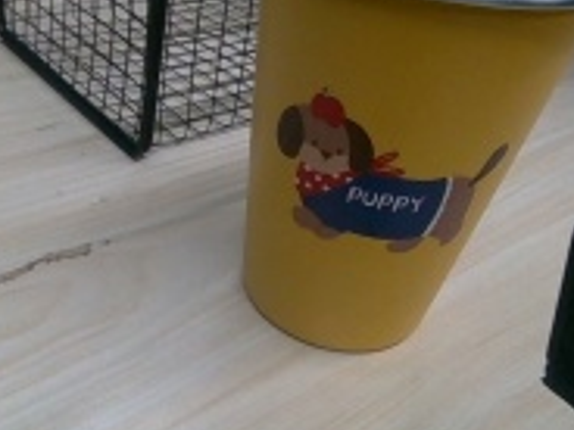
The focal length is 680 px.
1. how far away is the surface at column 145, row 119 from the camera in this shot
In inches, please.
Around 10.3 in.
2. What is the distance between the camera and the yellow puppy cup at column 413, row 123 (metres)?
Maybe 0.155 m.
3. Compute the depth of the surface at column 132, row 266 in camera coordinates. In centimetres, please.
Somewhere near 22.3 cm.
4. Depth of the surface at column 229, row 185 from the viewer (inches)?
That's 10.7 in.
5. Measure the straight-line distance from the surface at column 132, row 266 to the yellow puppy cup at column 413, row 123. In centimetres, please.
11.1 cm
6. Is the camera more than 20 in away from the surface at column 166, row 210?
no
